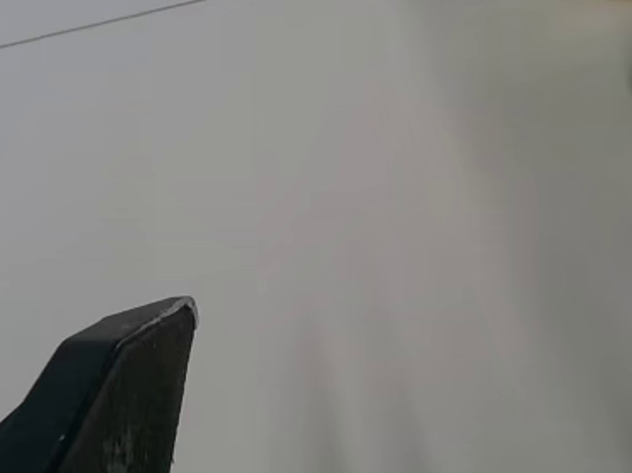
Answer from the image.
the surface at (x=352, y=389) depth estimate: 18 cm
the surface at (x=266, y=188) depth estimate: 23 cm
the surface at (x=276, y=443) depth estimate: 18 cm
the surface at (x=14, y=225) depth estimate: 24 cm
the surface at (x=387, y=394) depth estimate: 18 cm
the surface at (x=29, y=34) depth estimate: 30 cm
